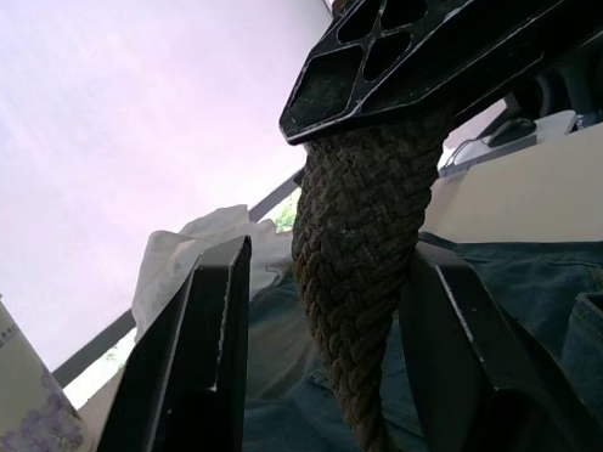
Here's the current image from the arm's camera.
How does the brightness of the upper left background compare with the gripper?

It is much brighter, nearly washed out.

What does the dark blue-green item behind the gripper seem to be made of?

It seems to be made of fabric.

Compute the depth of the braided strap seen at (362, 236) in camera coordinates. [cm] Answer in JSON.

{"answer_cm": 9.0}

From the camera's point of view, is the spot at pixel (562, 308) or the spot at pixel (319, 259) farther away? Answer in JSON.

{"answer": "spot at pixel (562, 308)"}

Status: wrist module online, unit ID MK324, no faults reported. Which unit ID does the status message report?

The status message reports unit ID MK324.

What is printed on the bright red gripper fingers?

The gripper fingers are black, not red.

